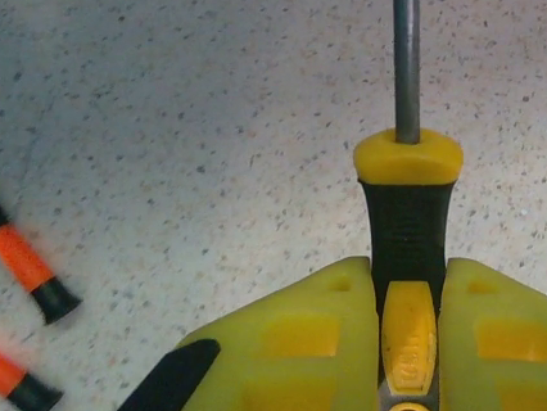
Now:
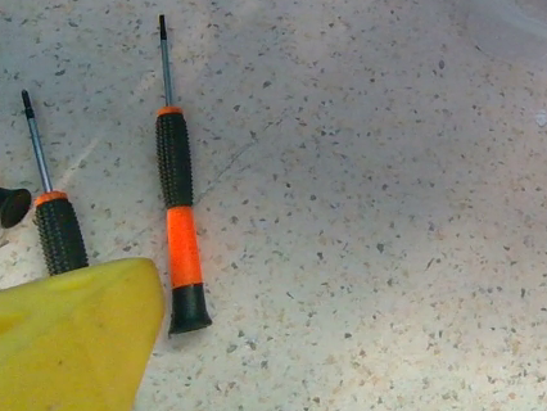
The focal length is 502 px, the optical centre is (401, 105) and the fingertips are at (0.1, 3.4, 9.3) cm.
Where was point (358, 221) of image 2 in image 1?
[171, 157]
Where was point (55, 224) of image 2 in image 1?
out of view
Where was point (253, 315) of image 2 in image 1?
[117, 274]
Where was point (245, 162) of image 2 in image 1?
[40, 158]
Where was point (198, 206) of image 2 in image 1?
[18, 217]
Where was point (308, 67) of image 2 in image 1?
[50, 38]
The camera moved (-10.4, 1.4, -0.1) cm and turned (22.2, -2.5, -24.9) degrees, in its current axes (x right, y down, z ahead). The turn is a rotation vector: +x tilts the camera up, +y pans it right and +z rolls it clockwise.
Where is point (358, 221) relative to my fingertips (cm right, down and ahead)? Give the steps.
Match in image 1: (171, 157)
Lens distortion: small
Corrected for the turn = (171, 157) rotated by (-22.2, 2.5, 24.9) degrees = (136, 252)
Shift in x = 136 − 358 = -222 px
Pixels from centre = 136 − 401 = -265 px
Depth = (focal length × move right − pixels from centre × move ahead) ÷ shift = (502 × (-10.4) − (-265) × (-0.1)) ÷ (-222) = (-5220.8 − 26.5) ÷ (-222) = -5247.3 ÷ (-222) = 23.6 cm
Right of the camera = (x − centre x) × depth ÷ focal length = (358 − 401) × 23.6 ÷ 502 = -2.0 cm
Down from the camera = (y − centre y) × depth ÷ focal length = (221 − 105) × 23.6 ÷ 502 = 5.5 cm
From the fingertips = (right, down, depth) − fingertips = (-2.0, 5.5, 23.6) − (0.1, 3.4, 9.3) = (-2.1, 2.1, 14.3) cm
Is that point where the fingertips would close? no
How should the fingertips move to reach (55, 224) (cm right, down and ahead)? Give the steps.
Match in image 1: out of view, so can't triangulate
Depth by eye ≈ 19.2 cm
Right of the camera ≈ -13.4 cm
Down from the camera ≈ 4.6 cm
From the fingertips = (right, down, depth) − fingertips = (-13.4, 4.6, 19.2) − (0.1, 3.4, 9.3) = (-13.5, 1.2, 9.9) cm
Is that point where the fingertips would close? no
